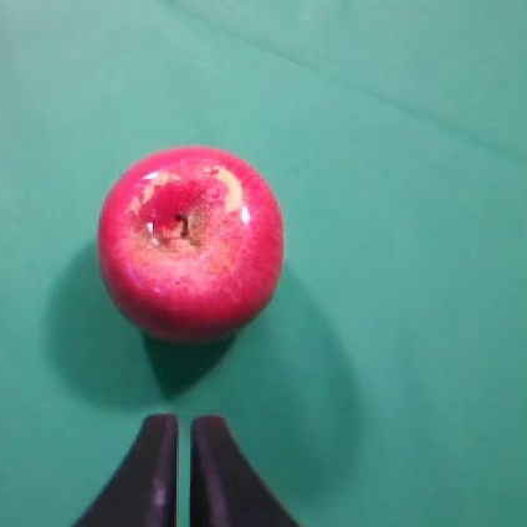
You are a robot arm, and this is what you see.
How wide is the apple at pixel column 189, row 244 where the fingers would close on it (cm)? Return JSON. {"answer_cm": 6.9}
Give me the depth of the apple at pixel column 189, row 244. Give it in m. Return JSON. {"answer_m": 0.229}
